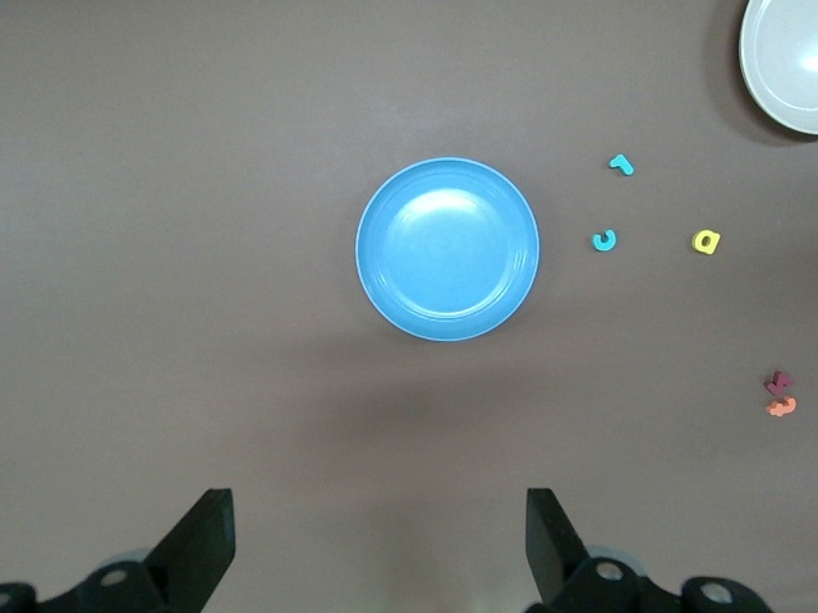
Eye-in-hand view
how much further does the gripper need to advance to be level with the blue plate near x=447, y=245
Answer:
39 centimetres
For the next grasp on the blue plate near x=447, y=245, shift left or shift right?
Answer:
Right
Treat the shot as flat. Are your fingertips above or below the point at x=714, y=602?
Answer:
Above
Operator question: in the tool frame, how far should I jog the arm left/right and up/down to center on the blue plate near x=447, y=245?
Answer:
Right by 5 centimetres / up by 10 centimetres
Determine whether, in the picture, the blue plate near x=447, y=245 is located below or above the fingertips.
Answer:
Above
